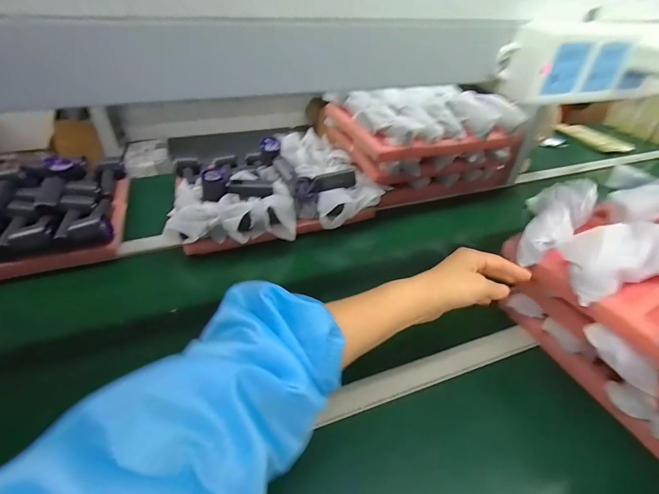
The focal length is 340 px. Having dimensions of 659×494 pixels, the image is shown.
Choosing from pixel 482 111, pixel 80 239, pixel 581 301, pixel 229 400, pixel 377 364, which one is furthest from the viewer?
pixel 482 111

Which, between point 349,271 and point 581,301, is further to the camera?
point 349,271

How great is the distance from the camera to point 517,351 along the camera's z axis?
0.539m

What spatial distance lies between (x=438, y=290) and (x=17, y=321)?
84.0cm

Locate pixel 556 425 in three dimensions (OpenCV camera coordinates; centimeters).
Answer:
(40.0, 31.4, 59.6)

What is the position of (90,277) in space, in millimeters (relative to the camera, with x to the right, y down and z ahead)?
(-490, 62, 692)

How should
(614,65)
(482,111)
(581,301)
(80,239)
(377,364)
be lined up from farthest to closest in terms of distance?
(482,111)
(80,239)
(377,364)
(581,301)
(614,65)

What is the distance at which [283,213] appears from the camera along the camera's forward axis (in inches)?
27.87

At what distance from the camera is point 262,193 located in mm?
760

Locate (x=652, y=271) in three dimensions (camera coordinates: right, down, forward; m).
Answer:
(0.409, 0.031, 0.427)

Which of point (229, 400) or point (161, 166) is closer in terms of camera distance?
point (229, 400)

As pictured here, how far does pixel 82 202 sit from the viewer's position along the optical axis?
2.413ft

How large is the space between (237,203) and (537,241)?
570mm

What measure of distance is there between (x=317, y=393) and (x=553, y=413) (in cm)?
57.1

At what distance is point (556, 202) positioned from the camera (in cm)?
50.2

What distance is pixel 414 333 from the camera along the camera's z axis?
0.519m

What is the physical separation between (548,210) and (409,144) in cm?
38.7

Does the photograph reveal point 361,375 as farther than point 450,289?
Yes

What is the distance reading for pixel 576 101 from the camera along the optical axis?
27.8cm

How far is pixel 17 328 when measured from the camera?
27.82 inches

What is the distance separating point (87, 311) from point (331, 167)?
660 mm

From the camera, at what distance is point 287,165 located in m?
0.836

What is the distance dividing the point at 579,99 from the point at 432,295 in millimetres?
205
